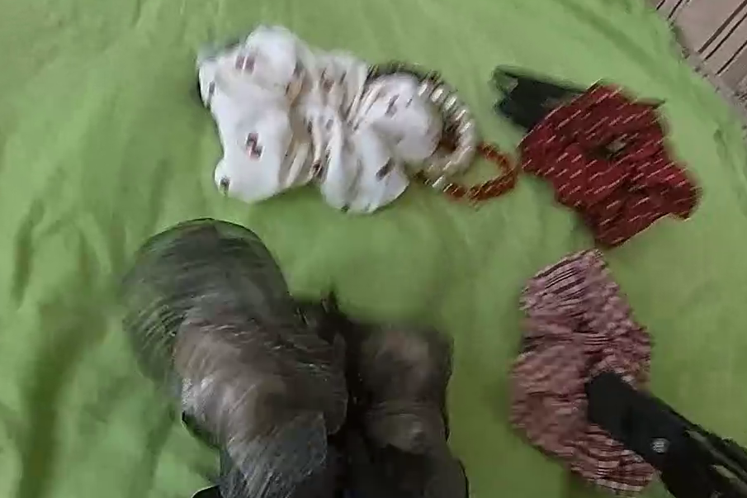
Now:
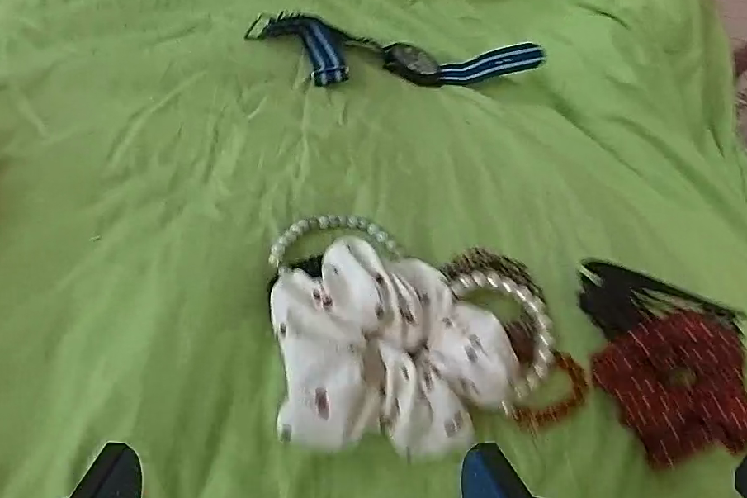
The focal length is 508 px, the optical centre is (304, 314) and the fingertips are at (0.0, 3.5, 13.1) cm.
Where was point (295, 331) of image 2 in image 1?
[223, 89]
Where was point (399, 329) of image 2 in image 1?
[320, 95]
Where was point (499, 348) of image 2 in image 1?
[418, 105]
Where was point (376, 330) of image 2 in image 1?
[299, 94]
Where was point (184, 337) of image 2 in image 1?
[121, 121]
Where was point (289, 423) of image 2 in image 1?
[226, 174]
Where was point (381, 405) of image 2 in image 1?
[311, 155]
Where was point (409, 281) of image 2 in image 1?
[327, 64]
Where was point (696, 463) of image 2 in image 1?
[646, 243]
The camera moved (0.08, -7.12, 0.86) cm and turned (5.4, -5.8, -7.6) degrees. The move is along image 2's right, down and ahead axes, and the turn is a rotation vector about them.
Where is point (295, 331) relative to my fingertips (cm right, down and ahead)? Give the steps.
Same point in image 1: (223, 89)
Lens distortion: too large to triangulate
Depth by eye ≈ 16.8 cm
Right of the camera = (x − centre x) × depth ÷ focal length = (295 − 304) × 16.8 ÷ 508 = -0.3 cm
Down from the camera = (y − centre y) × depth ÷ focal length = (331 − 314) × 16.8 ÷ 508 = 0.6 cm
From the fingertips = (right, down, depth) − fingertips = (-0.3, 0.6, 16.8) − (0.0, 3.5, 13.1) = (-0.3, -2.9, 3.7) cm
Between the fingers? no
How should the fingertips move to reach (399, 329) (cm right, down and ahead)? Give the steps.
Same point in image 1: (320, 95)
Lens distortion: too large to triangulate
Depth by eye ≈ 17.7 cm
Right of the camera = (x − centre x) × depth ÷ focal length = (399 − 304) × 17.7 ÷ 508 = 3.3 cm
Down from the camera = (y − centre y) × depth ÷ focal length = (329 − 314) × 17.7 ÷ 508 = 0.5 cm
From the fingertips = (right, down, depth) − fingertips = (3.3, 0.5, 17.7) − (0.0, 3.5, 13.1) = (3.3, -3.0, 4.6) cm
Between the fingers? no
